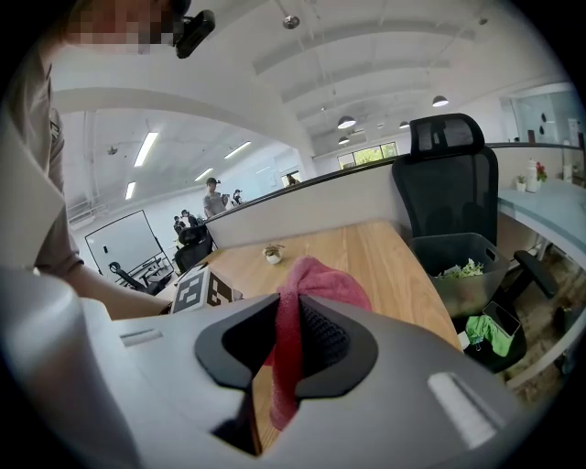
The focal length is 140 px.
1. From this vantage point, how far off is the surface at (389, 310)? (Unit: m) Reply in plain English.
The range from the camera to the surface at (389, 310) is 0.214 meters.
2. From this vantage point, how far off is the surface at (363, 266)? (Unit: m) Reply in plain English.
The range from the camera to the surface at (363, 266) is 0.363 meters.
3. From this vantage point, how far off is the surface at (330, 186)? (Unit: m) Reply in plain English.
The range from the camera to the surface at (330, 186) is 0.634 meters.
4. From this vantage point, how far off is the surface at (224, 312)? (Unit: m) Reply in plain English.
The range from the camera to the surface at (224, 312) is 0.067 meters.
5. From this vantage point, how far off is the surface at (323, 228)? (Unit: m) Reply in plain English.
The range from the camera to the surface at (323, 228) is 0.717 meters.
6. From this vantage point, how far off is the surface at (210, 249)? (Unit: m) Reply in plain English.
The range from the camera to the surface at (210, 249) is 1.342 meters.
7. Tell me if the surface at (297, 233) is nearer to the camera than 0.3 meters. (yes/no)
no
